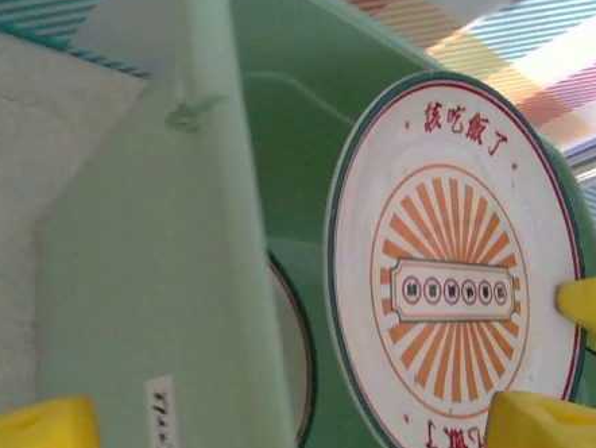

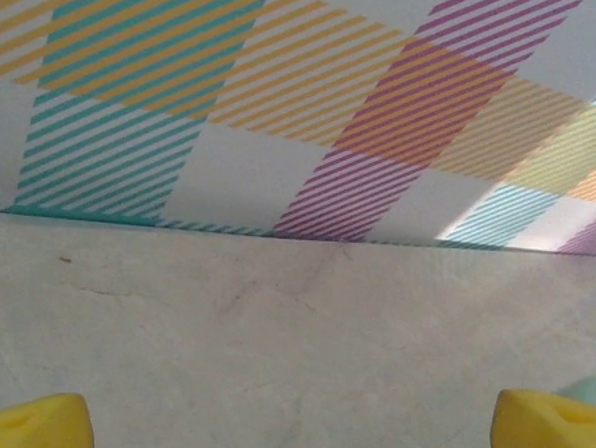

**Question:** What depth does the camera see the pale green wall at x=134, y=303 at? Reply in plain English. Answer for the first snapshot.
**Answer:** 7.4 inches or so.

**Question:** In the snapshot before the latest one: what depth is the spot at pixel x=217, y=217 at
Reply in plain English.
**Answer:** I'd estimate 5.7 inches.

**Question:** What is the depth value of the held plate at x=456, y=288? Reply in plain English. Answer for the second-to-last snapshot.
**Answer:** Close to 9.4 inches.

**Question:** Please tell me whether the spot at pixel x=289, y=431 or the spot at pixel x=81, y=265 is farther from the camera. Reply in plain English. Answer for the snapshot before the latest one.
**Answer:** My answer is the spot at pixel x=81, y=265.

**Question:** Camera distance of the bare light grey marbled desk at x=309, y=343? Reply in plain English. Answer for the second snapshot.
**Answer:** I'd say 13.3 inches.

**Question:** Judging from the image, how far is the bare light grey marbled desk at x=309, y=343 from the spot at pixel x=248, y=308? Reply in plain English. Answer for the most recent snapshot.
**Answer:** About 1.8 inches.

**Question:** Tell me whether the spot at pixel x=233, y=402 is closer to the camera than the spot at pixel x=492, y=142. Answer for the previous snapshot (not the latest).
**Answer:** yes

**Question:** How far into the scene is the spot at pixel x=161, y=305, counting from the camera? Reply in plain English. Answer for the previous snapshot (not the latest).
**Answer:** About 6.8 inches from the camera.

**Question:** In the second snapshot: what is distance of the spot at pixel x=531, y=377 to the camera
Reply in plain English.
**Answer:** 16.9 inches.

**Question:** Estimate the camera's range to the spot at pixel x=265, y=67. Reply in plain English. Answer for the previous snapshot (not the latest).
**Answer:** It's about 9.3 inches away.

